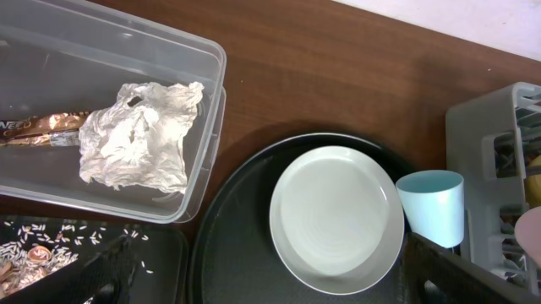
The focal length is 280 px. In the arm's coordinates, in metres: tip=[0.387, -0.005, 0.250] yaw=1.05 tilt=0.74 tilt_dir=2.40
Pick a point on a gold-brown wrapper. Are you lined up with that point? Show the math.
Gold-brown wrapper: at (51, 130)
Spot straight below the gripper: (228, 231)
Gap right in the picture ≈ -0.199 m
Gap up in the picture ≈ 0.105 m
Picture right, in the arm's axes = (cos(yaw), sin(yaw)) = (cos(1.05), sin(1.05)) = (0.498, 0.867)
Picture up, in the arm's axes = (-sin(yaw), cos(yaw)) = (-0.867, 0.498)
Move = gap right × picture right + gap up × picture up = -0.199 × (0.498, 0.867) + 0.105 × (-0.867, 0.498) = (-0.190, -0.120) m
Goal = tip + move = (0.387, -0.005) + (-0.190, -0.120) = (0.197, -0.125) m
Length of the move = √((-0.190)² + (-0.120)²) = 0.225 m
Lined up (within 0.02 m)? 0.225 ≥ 0.02, so no
